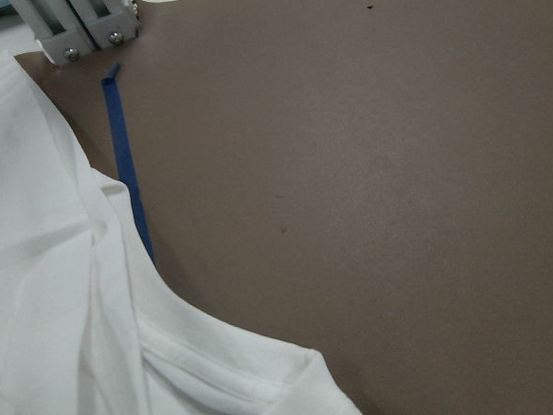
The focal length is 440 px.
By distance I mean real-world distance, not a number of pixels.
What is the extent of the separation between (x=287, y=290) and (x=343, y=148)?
0.291 feet

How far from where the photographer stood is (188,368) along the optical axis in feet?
0.663

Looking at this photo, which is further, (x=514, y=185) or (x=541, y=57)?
(x=541, y=57)

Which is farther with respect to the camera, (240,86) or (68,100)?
(68,100)

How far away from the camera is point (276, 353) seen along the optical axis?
19.8 cm

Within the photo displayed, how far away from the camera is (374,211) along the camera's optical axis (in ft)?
0.743

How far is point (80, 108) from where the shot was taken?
300 mm

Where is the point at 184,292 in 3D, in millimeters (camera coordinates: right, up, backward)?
(-47, -43, -222)

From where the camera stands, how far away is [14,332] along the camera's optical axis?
0.225 meters

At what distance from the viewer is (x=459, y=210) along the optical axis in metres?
0.219

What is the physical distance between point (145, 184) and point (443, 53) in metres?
0.199

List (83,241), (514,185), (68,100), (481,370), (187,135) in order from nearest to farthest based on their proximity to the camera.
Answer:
1. (481,370)
2. (514,185)
3. (83,241)
4. (187,135)
5. (68,100)

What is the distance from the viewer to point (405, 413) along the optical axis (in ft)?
0.587

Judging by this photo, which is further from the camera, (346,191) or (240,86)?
(240,86)

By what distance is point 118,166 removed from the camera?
10.63 inches

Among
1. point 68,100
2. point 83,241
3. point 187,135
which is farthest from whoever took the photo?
point 68,100

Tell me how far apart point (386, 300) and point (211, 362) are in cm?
8.6

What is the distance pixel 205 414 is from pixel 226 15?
266 millimetres

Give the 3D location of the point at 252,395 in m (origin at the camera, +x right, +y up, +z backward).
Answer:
(-0.011, -0.083, -0.191)

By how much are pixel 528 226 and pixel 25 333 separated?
0.256 m

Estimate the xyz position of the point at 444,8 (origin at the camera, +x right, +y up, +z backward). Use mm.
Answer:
(111, 132, -291)

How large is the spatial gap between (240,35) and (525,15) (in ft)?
0.609

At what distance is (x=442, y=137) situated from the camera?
0.793ft
